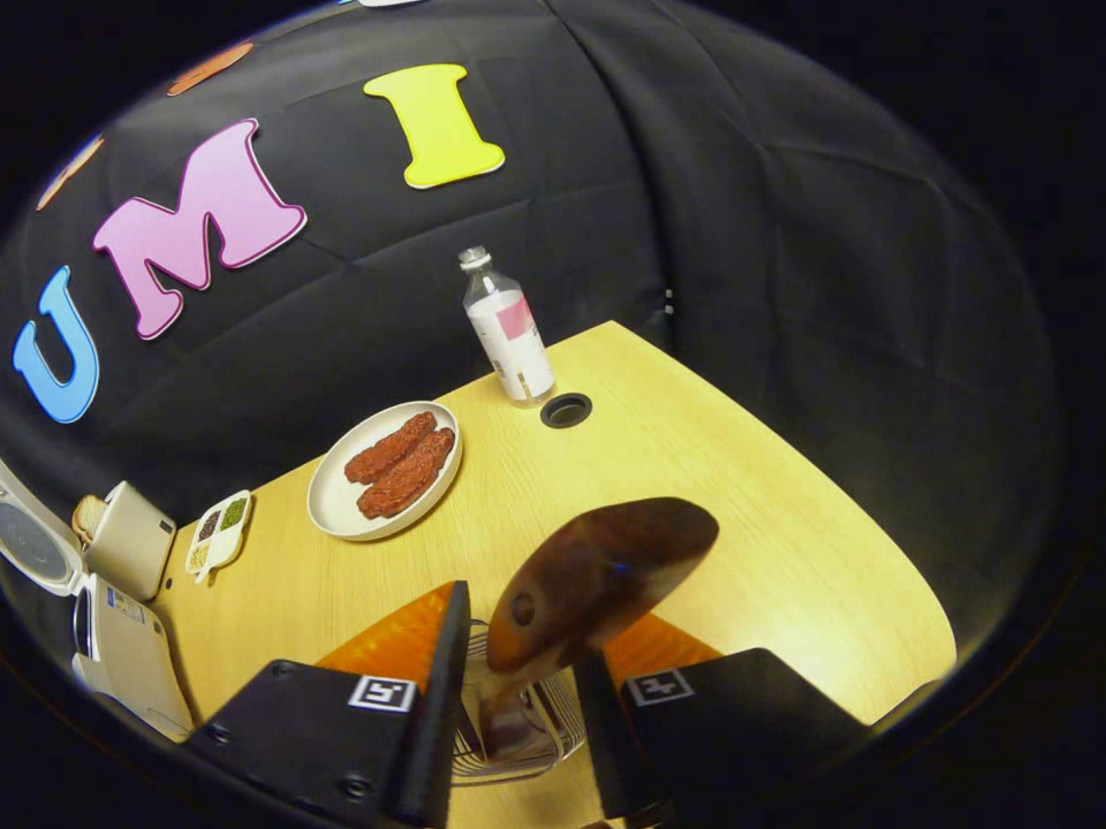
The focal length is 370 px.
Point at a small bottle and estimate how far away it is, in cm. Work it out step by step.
Pixel: (499, 314)
Opposite edges: (479, 337), (531, 314)
Apparent size = √((531 - 479)² + (337 - 314)²) = 57 px
Actual size ≈ 6.0 cm
Distance = focal length × actual size / apparent size = 370 × 6.0 / 57 = 38.9 cm
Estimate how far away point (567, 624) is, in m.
0.071
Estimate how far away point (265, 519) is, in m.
0.428
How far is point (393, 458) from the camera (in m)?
0.409
